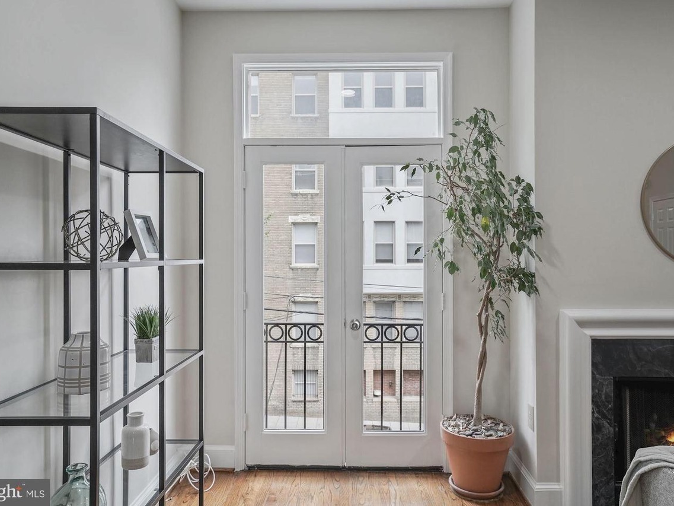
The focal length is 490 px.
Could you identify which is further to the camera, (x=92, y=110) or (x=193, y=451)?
(x=193, y=451)

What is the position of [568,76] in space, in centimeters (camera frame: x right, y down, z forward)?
(120, -92, 251)

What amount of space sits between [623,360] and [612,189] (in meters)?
0.88

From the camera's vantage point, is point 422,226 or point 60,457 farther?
point 422,226

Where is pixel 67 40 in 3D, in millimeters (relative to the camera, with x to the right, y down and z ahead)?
(-984, -776, 1807)

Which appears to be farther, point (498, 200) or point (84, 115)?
point (498, 200)

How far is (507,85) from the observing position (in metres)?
2.96

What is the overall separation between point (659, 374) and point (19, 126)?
9.50 feet

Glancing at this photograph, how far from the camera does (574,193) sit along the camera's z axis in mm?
2505

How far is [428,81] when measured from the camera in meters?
3.05

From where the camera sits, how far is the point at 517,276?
2490mm

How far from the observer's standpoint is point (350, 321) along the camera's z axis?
302 cm

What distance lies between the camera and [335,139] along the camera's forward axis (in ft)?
9.83

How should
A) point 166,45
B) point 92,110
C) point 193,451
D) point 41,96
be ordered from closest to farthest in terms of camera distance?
point 92,110, point 41,96, point 193,451, point 166,45

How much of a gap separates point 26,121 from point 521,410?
266 centimetres

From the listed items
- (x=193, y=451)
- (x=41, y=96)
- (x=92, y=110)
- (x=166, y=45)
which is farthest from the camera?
(x=166, y=45)

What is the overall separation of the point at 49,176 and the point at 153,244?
44cm

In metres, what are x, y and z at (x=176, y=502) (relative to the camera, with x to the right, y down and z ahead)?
(-0.86, 1.34, 2.65)

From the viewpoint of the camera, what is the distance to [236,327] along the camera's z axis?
303 cm

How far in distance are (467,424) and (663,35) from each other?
91.2 inches

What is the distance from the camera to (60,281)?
69.4 inches

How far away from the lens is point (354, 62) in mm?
3010

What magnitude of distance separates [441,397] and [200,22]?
9.04ft
